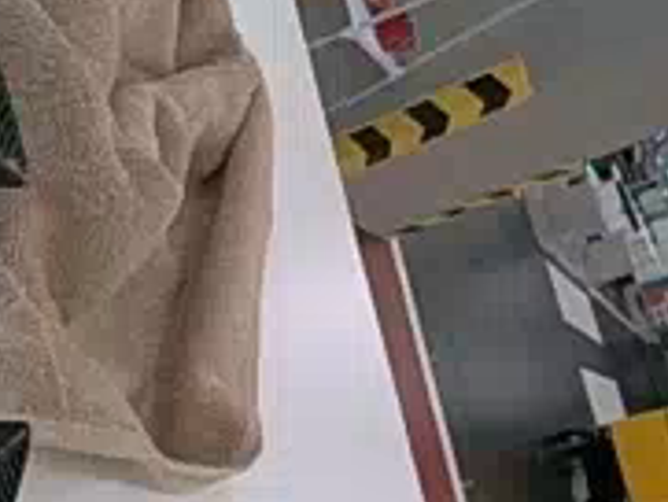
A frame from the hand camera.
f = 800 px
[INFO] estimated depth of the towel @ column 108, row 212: 26.9 cm
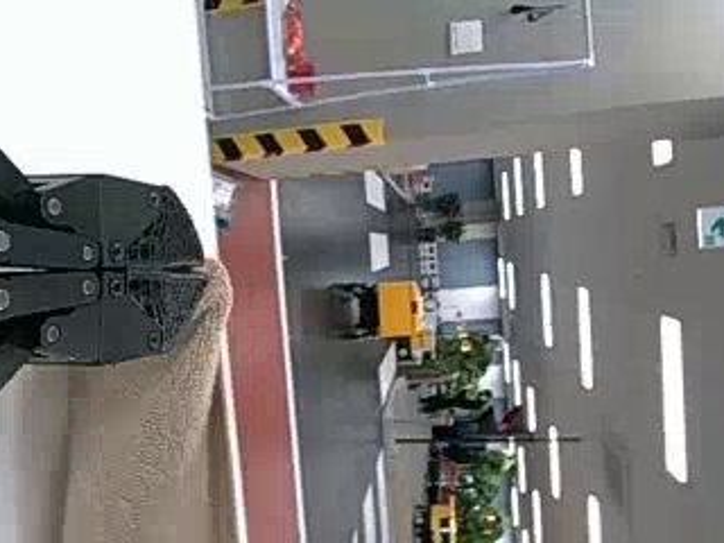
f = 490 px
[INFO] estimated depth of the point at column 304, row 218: 374.2 cm
